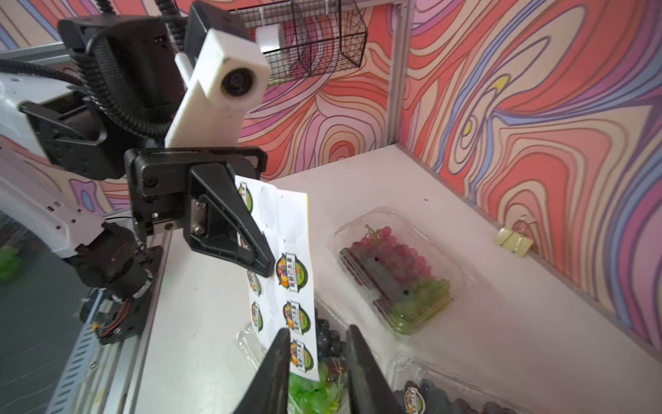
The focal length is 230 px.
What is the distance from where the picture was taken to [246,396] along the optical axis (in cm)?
6.3

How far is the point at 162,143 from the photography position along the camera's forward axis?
0.177 metres

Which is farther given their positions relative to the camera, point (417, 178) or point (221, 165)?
point (417, 178)

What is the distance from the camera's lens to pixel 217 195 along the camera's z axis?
0.154 metres

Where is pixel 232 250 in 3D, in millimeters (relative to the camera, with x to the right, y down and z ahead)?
(-62, 30, 167)

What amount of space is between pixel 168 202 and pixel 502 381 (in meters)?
0.452

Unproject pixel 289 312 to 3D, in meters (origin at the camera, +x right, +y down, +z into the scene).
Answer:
(-0.019, 0.061, 0.143)

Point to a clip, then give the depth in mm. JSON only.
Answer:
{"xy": [514, 240], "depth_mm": 456}

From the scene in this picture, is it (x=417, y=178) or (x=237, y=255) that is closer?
(x=237, y=255)

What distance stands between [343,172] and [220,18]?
1.938ft

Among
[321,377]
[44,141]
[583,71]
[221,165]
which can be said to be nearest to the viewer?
[221,165]

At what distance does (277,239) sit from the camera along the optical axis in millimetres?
140

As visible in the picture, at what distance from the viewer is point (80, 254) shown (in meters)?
0.368

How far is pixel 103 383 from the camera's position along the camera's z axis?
0.364m

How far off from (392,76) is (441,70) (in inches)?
6.56

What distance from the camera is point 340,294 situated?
1.410ft

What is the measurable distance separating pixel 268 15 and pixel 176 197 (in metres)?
0.523

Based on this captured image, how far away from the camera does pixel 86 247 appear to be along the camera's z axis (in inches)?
14.76

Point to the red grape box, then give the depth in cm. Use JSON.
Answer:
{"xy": [393, 275], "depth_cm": 38.3}
